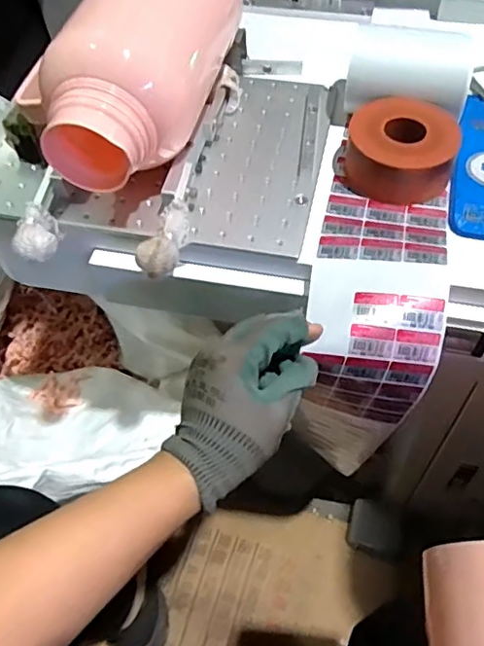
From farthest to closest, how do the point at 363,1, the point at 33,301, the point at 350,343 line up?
the point at 33,301
the point at 363,1
the point at 350,343

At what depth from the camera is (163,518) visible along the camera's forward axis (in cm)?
38.3

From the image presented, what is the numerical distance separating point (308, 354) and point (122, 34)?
11.68 inches

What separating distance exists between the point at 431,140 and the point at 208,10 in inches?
9.25

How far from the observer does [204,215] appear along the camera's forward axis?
498 mm

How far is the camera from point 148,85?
44.8 centimetres

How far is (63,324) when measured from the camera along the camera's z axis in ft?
3.513

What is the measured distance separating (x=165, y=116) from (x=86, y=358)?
668mm

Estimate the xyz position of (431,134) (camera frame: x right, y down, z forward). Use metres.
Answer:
(0.168, -0.167, 0.483)

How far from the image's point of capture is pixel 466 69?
48.9cm

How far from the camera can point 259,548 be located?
882 millimetres

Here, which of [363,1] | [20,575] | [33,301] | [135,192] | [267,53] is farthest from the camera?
[33,301]

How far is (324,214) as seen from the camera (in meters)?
0.496

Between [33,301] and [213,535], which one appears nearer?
[213,535]

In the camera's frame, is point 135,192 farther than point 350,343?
Yes

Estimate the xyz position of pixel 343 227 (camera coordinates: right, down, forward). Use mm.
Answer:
(89, -84, 486)

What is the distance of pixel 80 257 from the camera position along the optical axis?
0.522 m

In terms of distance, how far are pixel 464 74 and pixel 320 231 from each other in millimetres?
199

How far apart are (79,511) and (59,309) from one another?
75.6cm

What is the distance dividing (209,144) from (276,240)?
0.136 meters

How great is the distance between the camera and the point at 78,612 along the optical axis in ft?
1.181

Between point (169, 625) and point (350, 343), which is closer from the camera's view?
point (350, 343)

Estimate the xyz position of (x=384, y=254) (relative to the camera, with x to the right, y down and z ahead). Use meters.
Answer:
(0.118, -0.057, 0.459)
